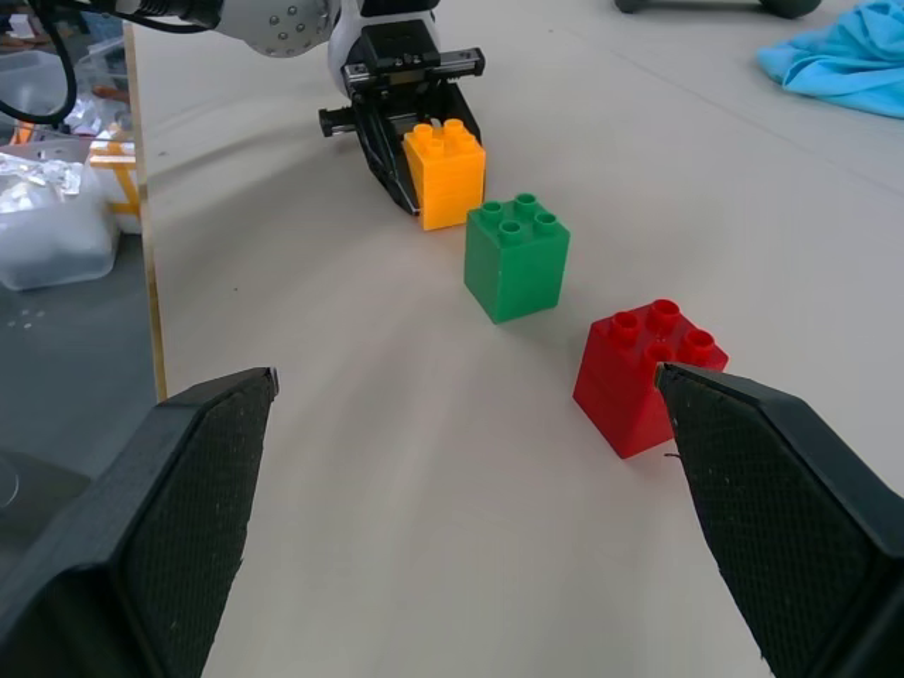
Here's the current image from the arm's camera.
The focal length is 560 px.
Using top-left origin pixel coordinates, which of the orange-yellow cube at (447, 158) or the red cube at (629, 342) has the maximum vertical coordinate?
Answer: the red cube
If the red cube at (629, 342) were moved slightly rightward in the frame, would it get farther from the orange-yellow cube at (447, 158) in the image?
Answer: yes
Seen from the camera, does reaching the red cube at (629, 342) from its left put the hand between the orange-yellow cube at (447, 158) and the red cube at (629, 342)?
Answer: yes
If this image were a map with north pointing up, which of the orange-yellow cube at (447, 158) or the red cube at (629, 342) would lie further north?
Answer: the orange-yellow cube
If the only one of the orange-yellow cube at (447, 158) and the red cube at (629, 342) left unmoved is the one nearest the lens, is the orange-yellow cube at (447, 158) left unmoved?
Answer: no
